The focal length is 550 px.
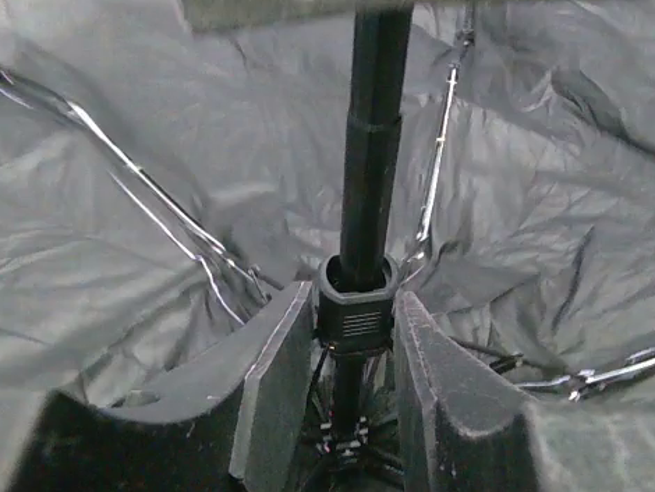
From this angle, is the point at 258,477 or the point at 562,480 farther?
the point at 258,477

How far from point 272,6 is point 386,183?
5.2 centimetres

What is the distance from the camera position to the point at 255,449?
8.0 cm

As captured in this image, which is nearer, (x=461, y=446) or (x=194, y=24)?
(x=461, y=446)

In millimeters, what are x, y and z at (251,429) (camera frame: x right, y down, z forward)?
(-10, 25, 77)

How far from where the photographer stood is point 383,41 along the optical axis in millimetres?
87

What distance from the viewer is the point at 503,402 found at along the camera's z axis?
73 millimetres

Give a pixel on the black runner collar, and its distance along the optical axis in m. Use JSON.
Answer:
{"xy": [358, 310], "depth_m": 0.126}

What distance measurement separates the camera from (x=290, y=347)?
0.11 metres

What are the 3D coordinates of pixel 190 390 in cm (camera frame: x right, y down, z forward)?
(-1.9, 2.1, 8.0)

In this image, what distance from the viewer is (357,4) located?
2.46 inches

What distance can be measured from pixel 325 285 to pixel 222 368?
0.136 feet

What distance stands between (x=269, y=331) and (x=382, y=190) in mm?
36

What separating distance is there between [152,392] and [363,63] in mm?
61

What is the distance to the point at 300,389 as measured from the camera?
126 millimetres

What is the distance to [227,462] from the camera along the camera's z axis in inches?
2.58

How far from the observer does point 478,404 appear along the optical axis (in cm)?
7.2

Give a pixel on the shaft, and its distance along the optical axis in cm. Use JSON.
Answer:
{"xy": [371, 133], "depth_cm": 9.8}

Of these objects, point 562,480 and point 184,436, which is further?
point 184,436
